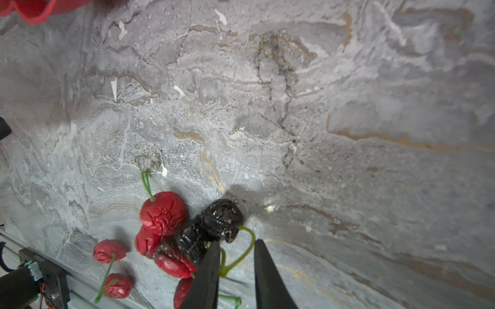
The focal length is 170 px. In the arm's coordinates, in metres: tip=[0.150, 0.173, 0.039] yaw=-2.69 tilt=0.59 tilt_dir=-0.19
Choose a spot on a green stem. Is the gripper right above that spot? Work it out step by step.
Green stem: at (231, 266)
Spot straight below the gripper: (252, 225)
Error right in the image ≈ -0.017 m
Error up in the image ≈ -0.036 m
Image right, in the arm's axes = (cos(yaw), sin(yaw)) = (cos(-2.69), sin(-2.69)) = (-0.900, -0.436)
Image up, in the arm's axes = (-sin(yaw), cos(yaw)) = (0.436, -0.900)
Move = error right × image right + error up × image up = -0.017 × (-0.900, -0.436) + (-0.036) × (0.436, -0.900) = (0.000, 0.040) m
New position = tip + move = (0.150, 0.173) + (0.000, 0.040) = (0.150, 0.213) m
Length of the move = √(0.000² + 0.040²) = 0.040 m
Lined up (within 0.02 m)? 0.040 ≥ 0.02, so no
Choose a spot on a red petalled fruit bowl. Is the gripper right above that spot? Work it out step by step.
Red petalled fruit bowl: at (35, 11)
Spot straight below the gripper: (252, 225)
Error right in the image ≈ -0.148 m
Error up in the image ≈ 0.141 m
Image right, in the arm's axes = (cos(yaw), sin(yaw)) = (cos(-2.69), sin(-2.69)) = (-0.900, -0.436)
Image up, in the arm's axes = (-sin(yaw), cos(yaw)) = (0.436, -0.900)
Move = error right × image right + error up × image up = -0.148 × (-0.900, -0.436) + 0.141 × (0.436, -0.900) = (0.195, -0.062) m
New position = tip + move = (0.150, 0.173) + (0.195, -0.062) = (0.345, 0.111) m
Length of the move = √(0.195² + (-0.062)²) = 0.205 m
Lined up (within 0.02 m)? 0.205 ≥ 0.02, so no
